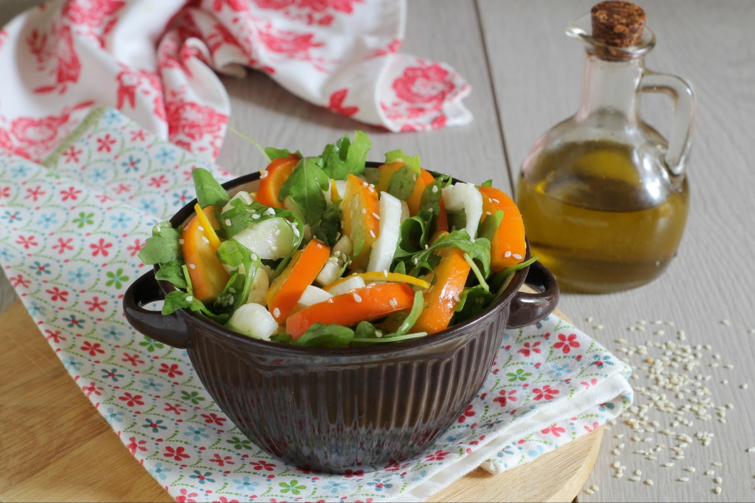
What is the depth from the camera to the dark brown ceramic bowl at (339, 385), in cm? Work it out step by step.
Edge pixels: (123, 314), (555, 309)
True size across the view ≈ 18.0 cm
Apparent size = √((555 - 123)² + (314 - 309)²) = 432 px
Focal length ≈ 1840 px
Depth = focal length × true size / apparent size = 1840 × 18.0 / 432 = 76.7 cm
